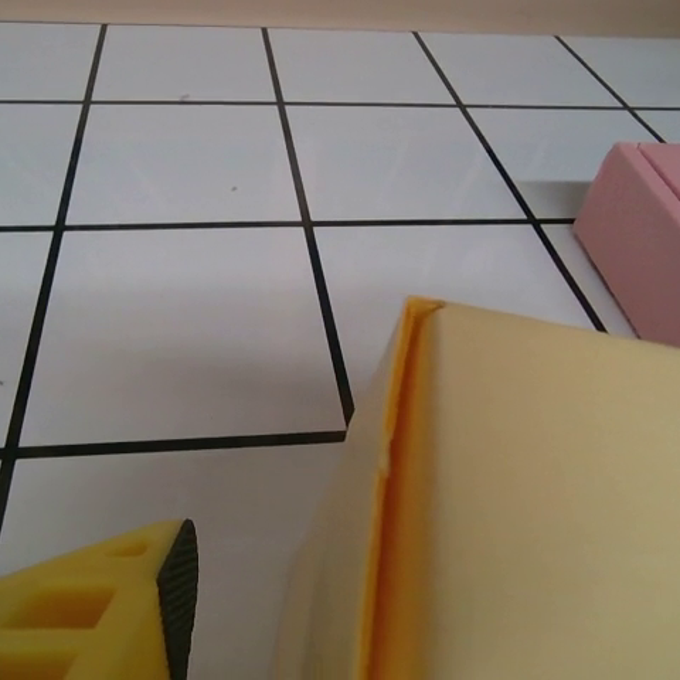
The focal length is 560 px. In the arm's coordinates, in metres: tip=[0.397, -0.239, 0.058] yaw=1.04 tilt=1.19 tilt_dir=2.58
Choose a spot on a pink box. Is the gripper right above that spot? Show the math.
Pink box: at (648, 227)
Spot straight below the gripper: (255, 630)
Offset right in the image ≈ 0.131 m
Offset up in the image ≈ 0.122 m
Image right, in the arm's axes = (cos(yaw), sin(yaw)) = (cos(1.04), sin(1.04)) = (0.506, 0.862)
Image up, in the arm's axes = (-sin(yaw), cos(yaw)) = (-0.862, 0.506)
Move = offset right × image right + offset up × image up = 0.131 × (0.506, 0.862) + 0.122 × (-0.862, 0.506) = (-0.039, 0.175) m
New position = tip + move = (0.397, -0.239) + (-0.039, 0.175) = (0.358, -0.064) m
Distance to move = √((-0.039)² + 0.175²) = 0.179 m
Lined up (within 0.02 m)? 0.179 ≥ 0.02, so no
